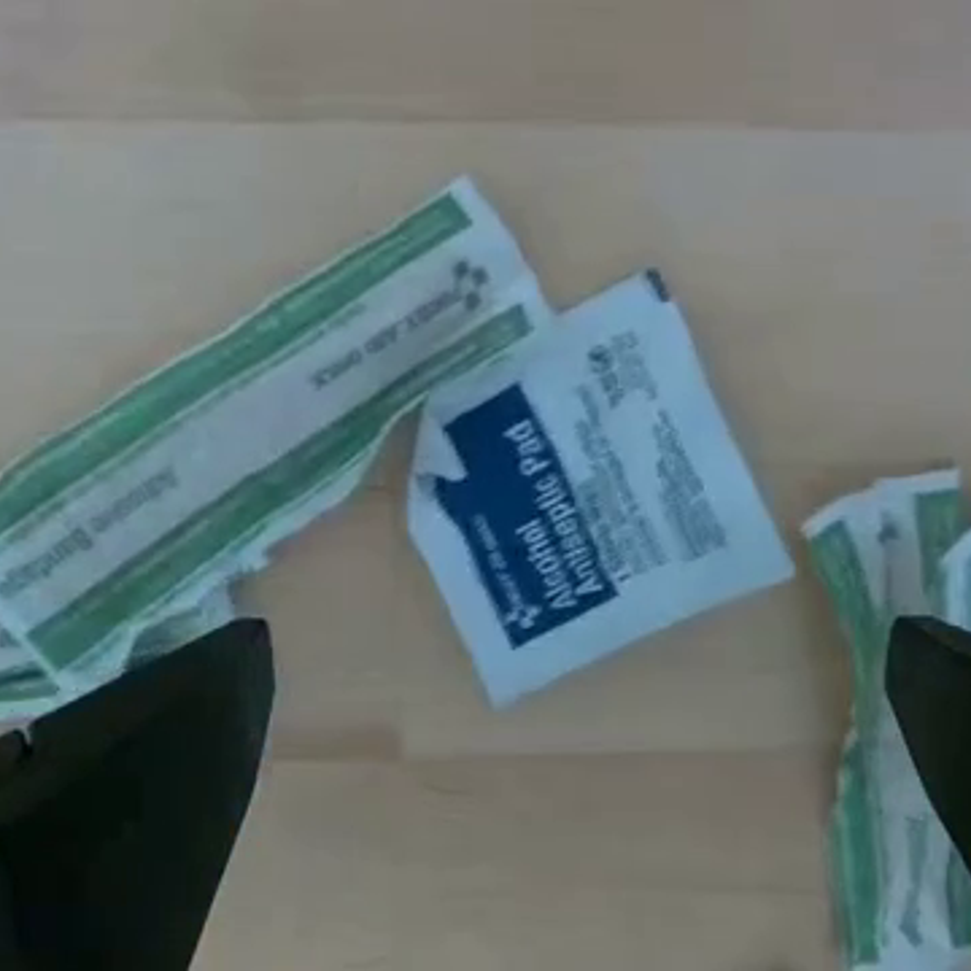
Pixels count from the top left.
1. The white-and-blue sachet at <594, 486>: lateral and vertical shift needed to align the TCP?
right by 4 mm, then up by 13 mm
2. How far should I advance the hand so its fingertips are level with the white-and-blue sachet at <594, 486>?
23 mm
